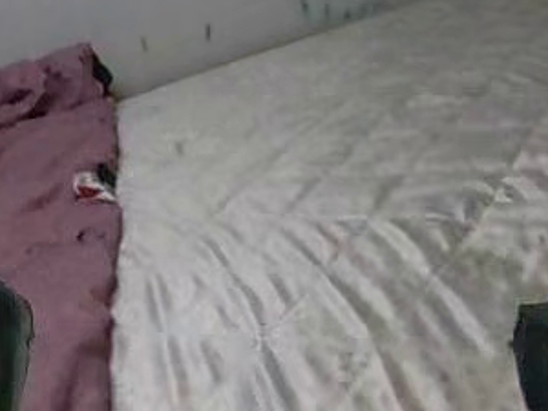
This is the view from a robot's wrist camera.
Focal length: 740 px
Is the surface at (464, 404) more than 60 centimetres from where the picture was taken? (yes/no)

no

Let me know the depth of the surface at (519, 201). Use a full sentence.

The picture puts the surface at (519, 201) at a depth of 66 centimetres.

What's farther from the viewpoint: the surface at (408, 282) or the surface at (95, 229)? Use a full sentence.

Of the pair the surface at (408, 282) and the surface at (95, 229), the one farther out is the surface at (95, 229).

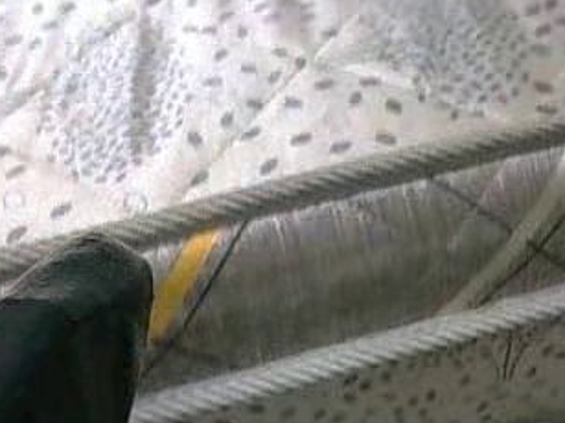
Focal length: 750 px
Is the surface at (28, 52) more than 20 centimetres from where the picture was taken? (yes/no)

yes

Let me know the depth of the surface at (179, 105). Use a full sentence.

The picture puts the surface at (179, 105) at a depth of 32 centimetres.

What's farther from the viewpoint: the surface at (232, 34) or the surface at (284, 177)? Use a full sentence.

Of the pair the surface at (232, 34) and the surface at (284, 177), the one farther out is the surface at (232, 34).

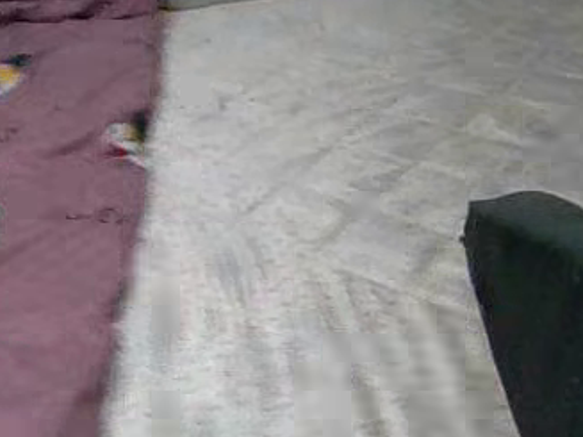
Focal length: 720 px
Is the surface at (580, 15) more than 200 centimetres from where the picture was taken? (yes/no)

no

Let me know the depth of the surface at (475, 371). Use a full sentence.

The picture puts the surface at (475, 371) at a depth of 58 centimetres.

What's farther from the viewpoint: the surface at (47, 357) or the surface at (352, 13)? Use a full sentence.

Of the pair the surface at (47, 357) and the surface at (352, 13), the one farther out is the surface at (352, 13).

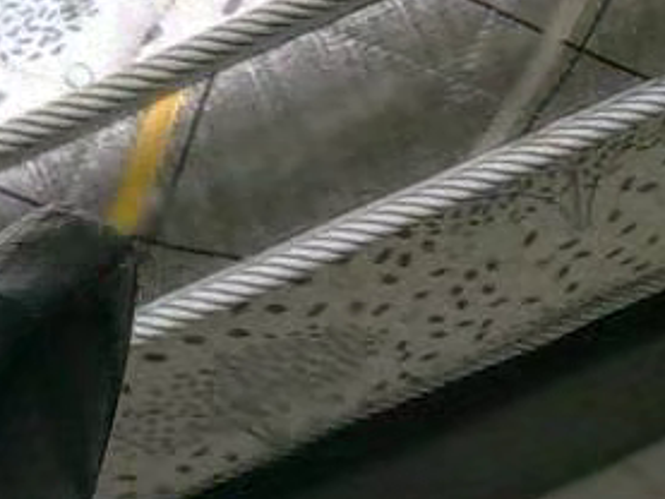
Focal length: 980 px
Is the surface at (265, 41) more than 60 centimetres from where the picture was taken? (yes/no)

no

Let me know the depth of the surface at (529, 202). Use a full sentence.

The picture puts the surface at (529, 202) at a depth of 34 centimetres.

